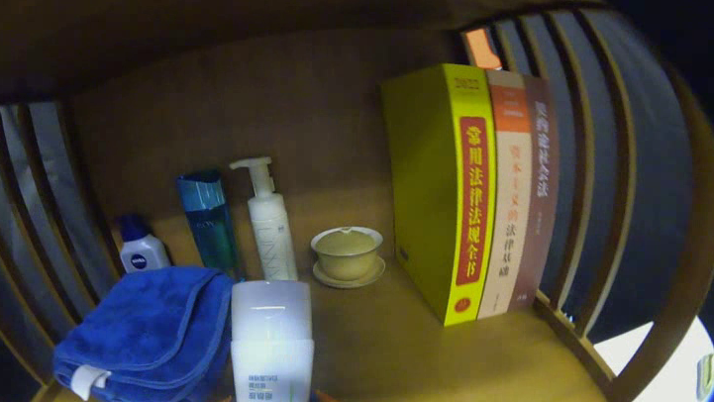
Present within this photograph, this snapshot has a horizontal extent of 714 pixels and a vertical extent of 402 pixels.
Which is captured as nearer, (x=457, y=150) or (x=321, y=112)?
(x=457, y=150)

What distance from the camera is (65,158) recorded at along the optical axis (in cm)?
29.6

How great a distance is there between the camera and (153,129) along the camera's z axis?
1.139 feet

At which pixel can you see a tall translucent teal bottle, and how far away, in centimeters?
(210,225), 33.6 centimeters

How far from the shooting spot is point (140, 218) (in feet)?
1.177

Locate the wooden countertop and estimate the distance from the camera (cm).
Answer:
[424, 379], 22.8 cm

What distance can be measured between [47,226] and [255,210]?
25.2cm

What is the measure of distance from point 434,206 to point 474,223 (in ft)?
0.166

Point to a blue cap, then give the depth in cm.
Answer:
[133,227], 34.2 cm

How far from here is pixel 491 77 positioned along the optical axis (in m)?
0.234

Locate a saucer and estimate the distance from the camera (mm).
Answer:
[351, 284], 365 mm

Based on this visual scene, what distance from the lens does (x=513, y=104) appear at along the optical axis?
0.795 ft

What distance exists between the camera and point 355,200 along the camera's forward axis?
1.406ft

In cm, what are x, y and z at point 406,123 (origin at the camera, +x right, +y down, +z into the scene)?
(5.5, -9.5, 33.3)

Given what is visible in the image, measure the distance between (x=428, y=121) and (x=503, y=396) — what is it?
0.269 m

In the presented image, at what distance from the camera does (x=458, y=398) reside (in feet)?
0.669

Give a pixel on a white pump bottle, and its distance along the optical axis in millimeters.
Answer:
[269,219], 365 millimeters

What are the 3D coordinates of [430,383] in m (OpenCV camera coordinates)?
(0.071, 0.163, 0.223)

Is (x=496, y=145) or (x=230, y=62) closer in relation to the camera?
(x=496, y=145)

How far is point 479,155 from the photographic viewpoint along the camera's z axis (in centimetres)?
25.0

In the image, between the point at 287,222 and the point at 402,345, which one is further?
the point at 287,222

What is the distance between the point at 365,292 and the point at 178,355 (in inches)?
8.97
